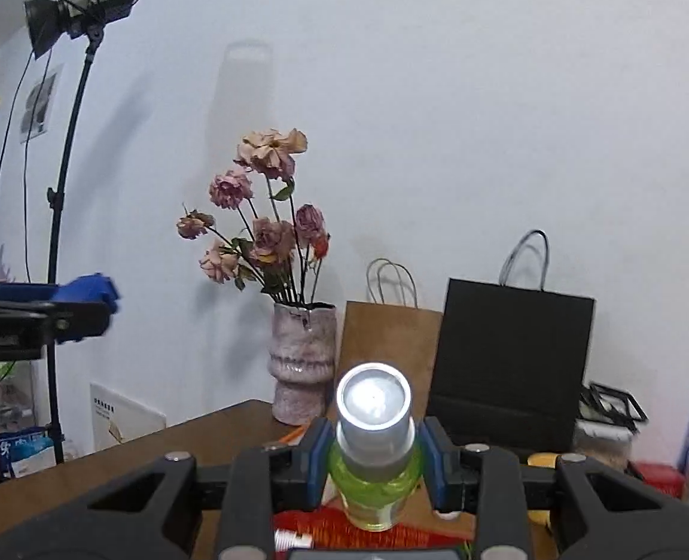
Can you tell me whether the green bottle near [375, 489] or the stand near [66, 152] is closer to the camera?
the green bottle
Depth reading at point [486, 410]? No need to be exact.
69 centimeters
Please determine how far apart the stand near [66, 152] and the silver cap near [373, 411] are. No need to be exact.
111 centimeters
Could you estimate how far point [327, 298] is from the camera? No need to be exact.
95 centimeters
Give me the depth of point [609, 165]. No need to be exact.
70 centimeters
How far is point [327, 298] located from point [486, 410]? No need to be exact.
42 centimeters
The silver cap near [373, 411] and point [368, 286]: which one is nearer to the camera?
the silver cap near [373, 411]
